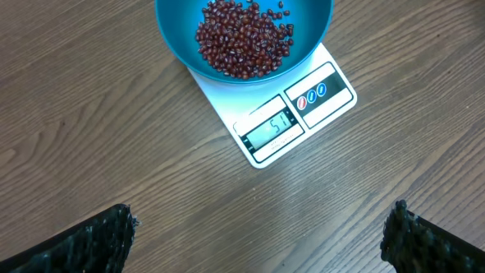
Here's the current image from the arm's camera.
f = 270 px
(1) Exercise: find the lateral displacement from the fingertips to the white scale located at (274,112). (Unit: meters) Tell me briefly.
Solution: Best guess: 0.013 meters to the right.
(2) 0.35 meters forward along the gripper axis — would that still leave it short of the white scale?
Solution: Nope.
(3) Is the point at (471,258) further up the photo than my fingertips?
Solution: Nope.
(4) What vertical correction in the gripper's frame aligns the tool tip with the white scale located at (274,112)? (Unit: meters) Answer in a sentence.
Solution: The gripper should go 0.052 meters down.
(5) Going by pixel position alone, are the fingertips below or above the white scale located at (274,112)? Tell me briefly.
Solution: The fingertips appear below the white scale located at (274,112) in the frame.
